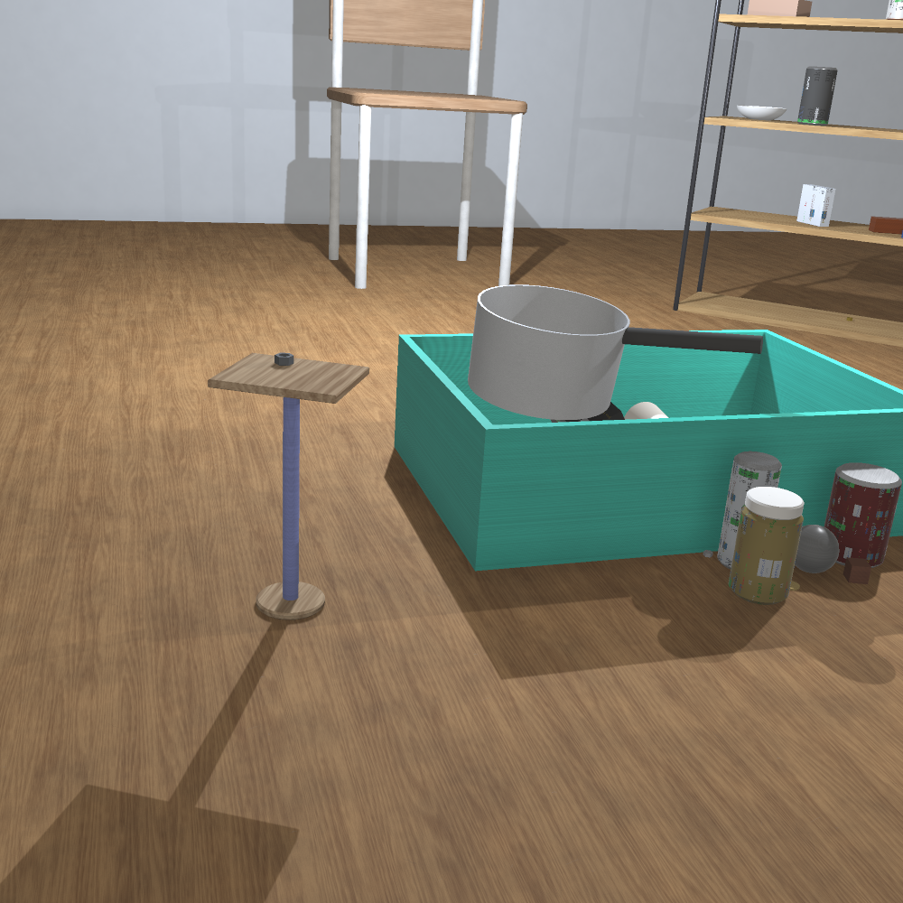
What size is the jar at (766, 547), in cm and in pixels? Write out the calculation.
Physical size: about 12.8 cm
Endpoints: (756, 603), (777, 488)
Apparent size = sqrt((777 - 756)^2 + (603 - 488)^2) = 117 px
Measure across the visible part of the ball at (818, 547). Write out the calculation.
Physical size: about 5.4 cm
Endpoints: (814, 572), (823, 526)
Apparent size = sqrt((823 - 814)^2 + (572 - 526)^2) = 47 px
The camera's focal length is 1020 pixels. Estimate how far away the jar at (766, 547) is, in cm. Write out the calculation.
Distance from the camera = focal length * physical size / apparent size = 1020 * 12.8 / 117 = 111.6 cm
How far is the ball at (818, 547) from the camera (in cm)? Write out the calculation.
Distance from the camera = focal length * physical size / apparent size = 1020 * 5.4 / 47 = 117.2 cm
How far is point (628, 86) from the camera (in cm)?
361.2
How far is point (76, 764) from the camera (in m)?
0.801
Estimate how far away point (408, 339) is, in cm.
142.6
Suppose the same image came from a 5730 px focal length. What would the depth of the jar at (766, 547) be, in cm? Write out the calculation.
Distance from the camera = focal length * physical size / apparent size = 5730 * 12.8 / 117 = 626.9 cm
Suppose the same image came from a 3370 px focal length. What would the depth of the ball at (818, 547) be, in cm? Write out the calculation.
Distance from the camera = focal length * physical size / apparent size = 3370 * 5.4 / 47 = 387.2 cm
